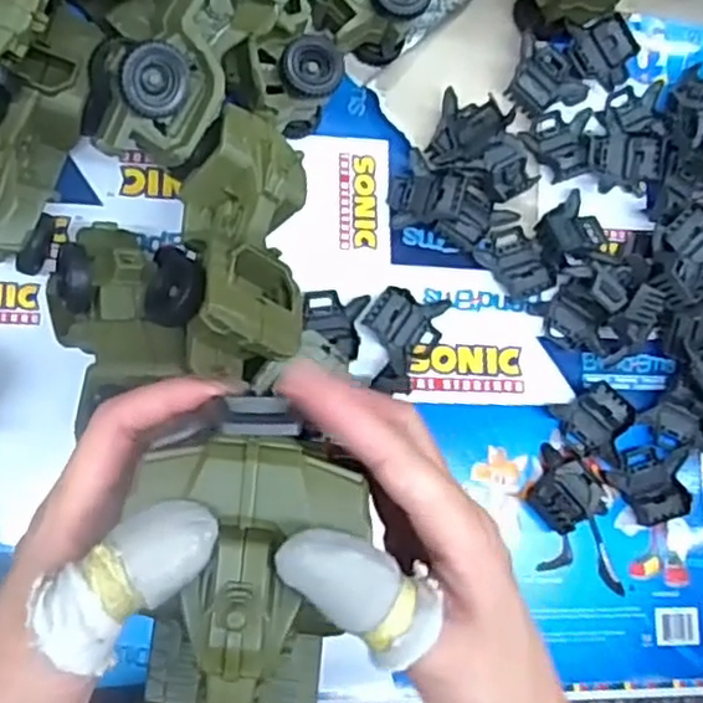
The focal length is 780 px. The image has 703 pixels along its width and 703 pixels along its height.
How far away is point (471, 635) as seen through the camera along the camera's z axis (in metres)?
0.242

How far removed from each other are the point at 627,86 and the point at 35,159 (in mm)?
480

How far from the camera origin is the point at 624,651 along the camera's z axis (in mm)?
615

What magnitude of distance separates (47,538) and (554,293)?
479 millimetres

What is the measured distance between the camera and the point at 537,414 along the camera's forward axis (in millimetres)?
619

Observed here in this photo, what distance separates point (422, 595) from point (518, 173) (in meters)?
0.459

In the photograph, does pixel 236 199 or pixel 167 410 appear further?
pixel 236 199

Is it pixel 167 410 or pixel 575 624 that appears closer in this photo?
pixel 167 410

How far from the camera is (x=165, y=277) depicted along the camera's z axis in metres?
0.486

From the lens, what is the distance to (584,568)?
61.9cm

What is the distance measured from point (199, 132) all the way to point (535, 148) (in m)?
0.289

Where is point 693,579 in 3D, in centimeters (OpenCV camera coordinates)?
(25.8, 17.4, 63.2)

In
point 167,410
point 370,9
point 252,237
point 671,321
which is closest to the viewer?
point 167,410

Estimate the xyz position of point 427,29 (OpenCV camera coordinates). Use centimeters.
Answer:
(6.0, -26.7, 65.8)

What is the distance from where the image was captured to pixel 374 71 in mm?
623

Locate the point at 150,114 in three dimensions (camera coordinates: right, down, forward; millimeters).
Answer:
(-124, -145, 468)

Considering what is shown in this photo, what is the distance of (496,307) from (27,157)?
365mm

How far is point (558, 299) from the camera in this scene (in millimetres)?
632

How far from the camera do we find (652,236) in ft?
2.095

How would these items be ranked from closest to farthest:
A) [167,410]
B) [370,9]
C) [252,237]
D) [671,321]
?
[167,410] < [252,237] < [370,9] < [671,321]

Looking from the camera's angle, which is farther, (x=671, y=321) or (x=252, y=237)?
(x=671, y=321)

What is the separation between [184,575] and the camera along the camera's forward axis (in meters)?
0.221

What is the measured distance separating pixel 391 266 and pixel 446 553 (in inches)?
15.25
